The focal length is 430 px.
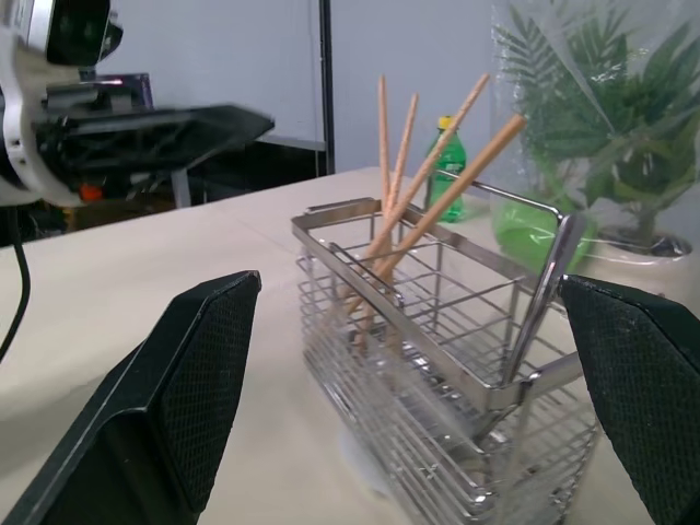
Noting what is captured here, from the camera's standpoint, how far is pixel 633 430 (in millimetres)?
73

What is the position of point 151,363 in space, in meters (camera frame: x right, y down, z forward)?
(-0.029, 0.015, 0.062)

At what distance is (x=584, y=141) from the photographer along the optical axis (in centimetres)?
35.0

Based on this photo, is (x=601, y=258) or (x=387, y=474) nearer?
(x=387, y=474)

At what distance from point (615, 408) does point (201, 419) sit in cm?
7.3

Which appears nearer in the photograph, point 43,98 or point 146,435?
point 146,435

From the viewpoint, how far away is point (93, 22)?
0.20m

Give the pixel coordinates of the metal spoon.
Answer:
[544, 296]

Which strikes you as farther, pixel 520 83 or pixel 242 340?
pixel 520 83

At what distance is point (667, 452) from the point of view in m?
0.07

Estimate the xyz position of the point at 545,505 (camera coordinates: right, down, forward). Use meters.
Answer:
(0.104, 0.128, 0.222)

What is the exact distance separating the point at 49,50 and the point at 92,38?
19mm

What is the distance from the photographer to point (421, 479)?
0.825 feet

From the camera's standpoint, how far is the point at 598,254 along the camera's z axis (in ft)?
1.39

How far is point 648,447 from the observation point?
0.07 meters

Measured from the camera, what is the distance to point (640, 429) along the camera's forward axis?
0.07m

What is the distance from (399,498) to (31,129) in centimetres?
27.4
